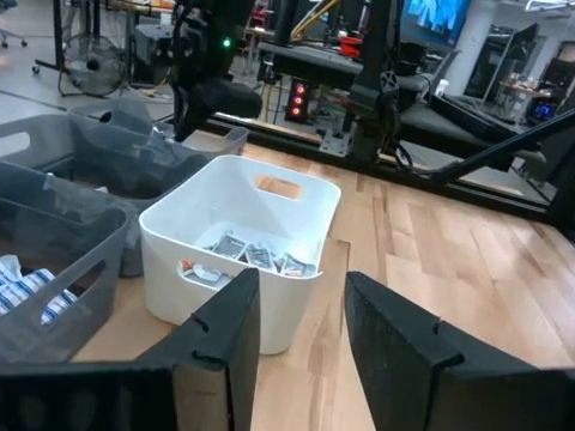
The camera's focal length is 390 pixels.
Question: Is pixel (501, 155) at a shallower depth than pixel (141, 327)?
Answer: Nope.

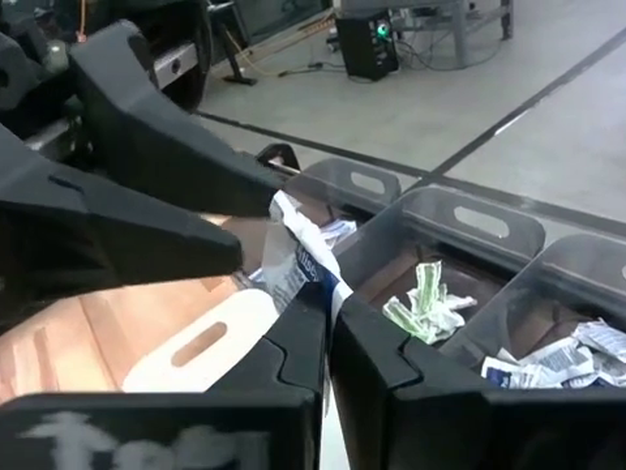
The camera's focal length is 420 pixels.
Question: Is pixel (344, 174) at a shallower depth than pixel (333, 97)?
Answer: Yep.

